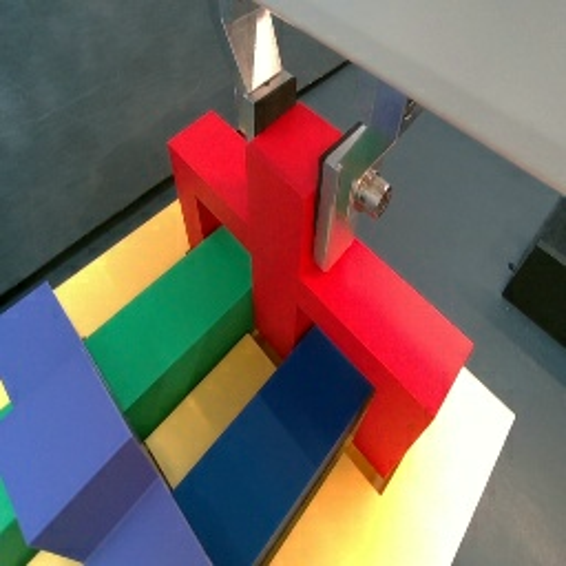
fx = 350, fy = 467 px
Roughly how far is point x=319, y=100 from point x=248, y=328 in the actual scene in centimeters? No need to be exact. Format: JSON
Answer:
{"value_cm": 29}
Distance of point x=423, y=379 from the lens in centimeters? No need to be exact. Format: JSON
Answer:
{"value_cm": 12}
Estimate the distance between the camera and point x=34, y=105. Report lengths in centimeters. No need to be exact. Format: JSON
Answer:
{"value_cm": 27}
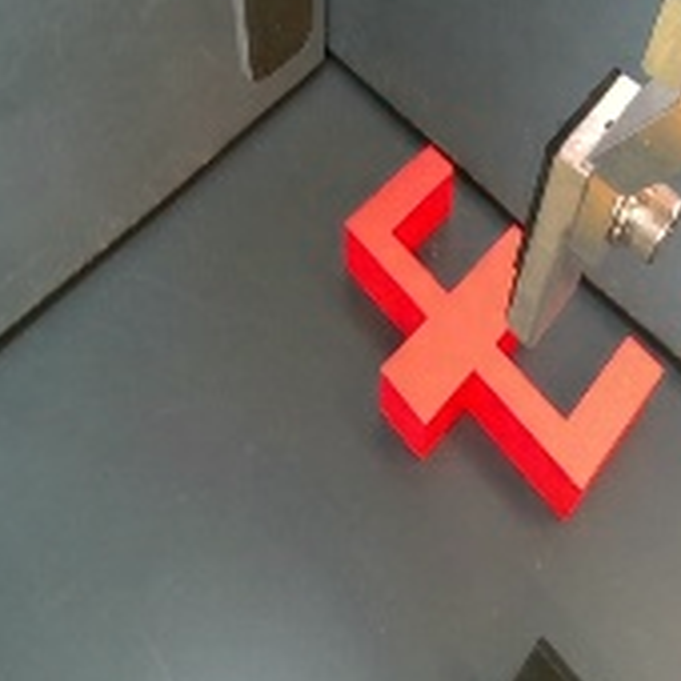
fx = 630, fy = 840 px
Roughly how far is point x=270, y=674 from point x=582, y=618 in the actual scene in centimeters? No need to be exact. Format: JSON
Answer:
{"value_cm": 14}
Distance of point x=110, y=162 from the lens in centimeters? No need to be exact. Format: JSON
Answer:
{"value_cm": 36}
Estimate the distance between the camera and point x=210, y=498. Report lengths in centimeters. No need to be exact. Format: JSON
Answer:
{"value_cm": 31}
